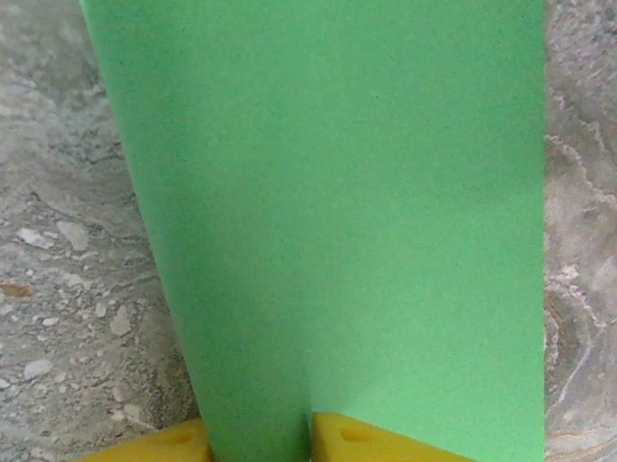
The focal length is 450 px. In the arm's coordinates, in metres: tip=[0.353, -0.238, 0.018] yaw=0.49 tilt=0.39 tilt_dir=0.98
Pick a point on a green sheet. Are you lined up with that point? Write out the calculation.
Green sheet: pixel (334, 152)
Where the gripper would land: (263, 438)
Offset right in the picture ≈ 0.011 m
Offset up in the picture ≈ 0.057 m
Picture right, in the arm's axes = (cos(yaw), sin(yaw)) = (cos(0.49), sin(0.49)) = (0.882, 0.471)
Picture up, in the arm's axes = (-sin(yaw), cos(yaw)) = (-0.471, 0.882)
Move = offset right * picture right + offset up * picture up = 0.011 * (0.882, 0.471) + 0.057 * (-0.471, 0.882) = (-0.017, 0.055) m
Target = tip + move = (0.353, -0.238) + (-0.017, 0.055) = (0.336, -0.183) m
Length of the move = sqrt((-0.017)^2 + 0.055^2) = 0.058 m
Lined up (within 0.02 m)? 0.058 >= 0.02, so no
